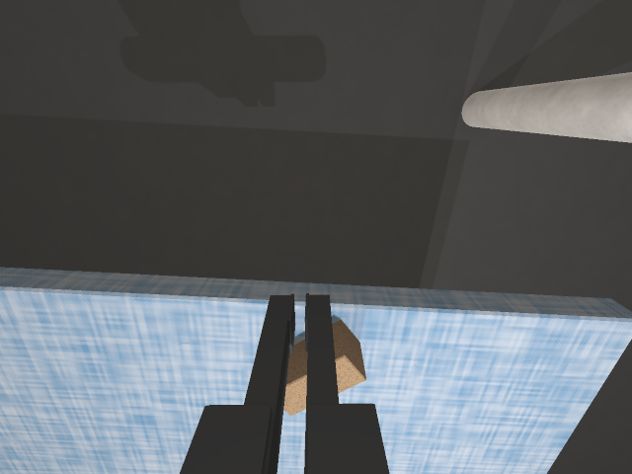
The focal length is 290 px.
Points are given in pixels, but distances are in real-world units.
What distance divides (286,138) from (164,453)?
2.421 feet

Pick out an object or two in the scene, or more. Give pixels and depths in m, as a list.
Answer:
- box (345, 367): 0.188 m

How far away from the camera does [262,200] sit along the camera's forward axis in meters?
0.902

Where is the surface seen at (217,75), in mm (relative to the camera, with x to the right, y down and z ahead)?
(-261, -429, 766)

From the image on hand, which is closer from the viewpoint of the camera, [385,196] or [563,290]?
[385,196]

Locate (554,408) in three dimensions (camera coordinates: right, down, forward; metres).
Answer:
(0.209, 0.151, 0.254)

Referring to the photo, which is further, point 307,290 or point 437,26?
point 437,26

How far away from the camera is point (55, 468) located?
29.9 cm

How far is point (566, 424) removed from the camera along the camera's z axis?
0.858ft

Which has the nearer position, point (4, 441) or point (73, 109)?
point (4, 441)

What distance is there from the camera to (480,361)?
23.3cm

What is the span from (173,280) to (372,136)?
72.8cm

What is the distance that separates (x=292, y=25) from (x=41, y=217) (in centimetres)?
97.5

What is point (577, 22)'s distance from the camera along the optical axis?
71.1 cm

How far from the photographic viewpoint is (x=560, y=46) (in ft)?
2.399

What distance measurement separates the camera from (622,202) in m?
0.891

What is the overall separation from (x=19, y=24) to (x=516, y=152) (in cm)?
136.4

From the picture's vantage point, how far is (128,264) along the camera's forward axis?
3.277 ft
